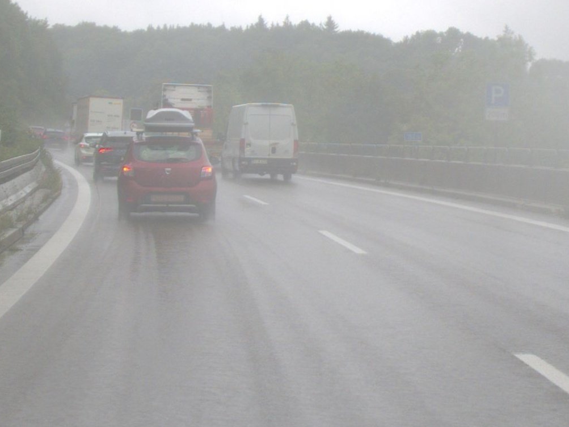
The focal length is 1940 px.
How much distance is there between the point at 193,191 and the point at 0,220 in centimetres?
913

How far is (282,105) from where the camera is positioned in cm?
6303

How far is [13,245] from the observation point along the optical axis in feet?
79.8

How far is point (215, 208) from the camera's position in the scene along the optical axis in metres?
32.8

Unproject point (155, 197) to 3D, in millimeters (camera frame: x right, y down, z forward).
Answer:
(-2162, -273, 32621)

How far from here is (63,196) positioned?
132ft

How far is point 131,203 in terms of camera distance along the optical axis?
32.9 metres

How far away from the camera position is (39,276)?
20.5 m

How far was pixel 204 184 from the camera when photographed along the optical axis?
107 feet

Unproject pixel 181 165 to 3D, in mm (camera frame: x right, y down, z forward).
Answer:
(-1742, -801, 32707)

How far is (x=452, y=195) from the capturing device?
48.3m

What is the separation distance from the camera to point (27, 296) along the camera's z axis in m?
17.9

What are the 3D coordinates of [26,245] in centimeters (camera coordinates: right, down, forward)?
(-325, 40, 2453)

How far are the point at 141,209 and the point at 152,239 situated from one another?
53 cm
